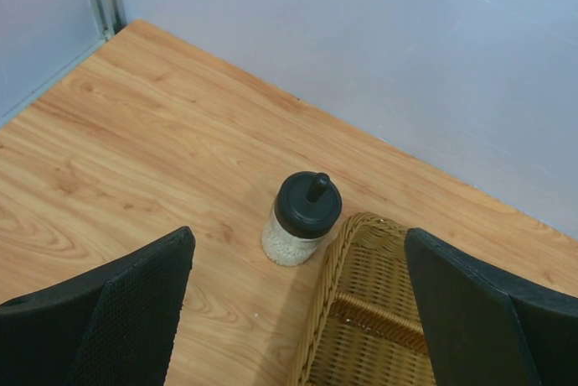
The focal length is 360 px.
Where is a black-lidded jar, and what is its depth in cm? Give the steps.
Location: (305, 213)
Edge pixels: (273, 205), (328, 231)
Size in pixels = sqrt((328 - 273)^2 + (231 - 205)^2) = 61 px
Physical size ≈ 5.7 cm
Distance = focal length * physical size / size in pixels = 360 * 5.7 / 61 = 33.6 cm
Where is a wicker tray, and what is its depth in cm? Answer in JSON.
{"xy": [362, 348], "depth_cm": 38.5}
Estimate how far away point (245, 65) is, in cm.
53.7
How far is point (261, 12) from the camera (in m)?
0.459
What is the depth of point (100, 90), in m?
0.469
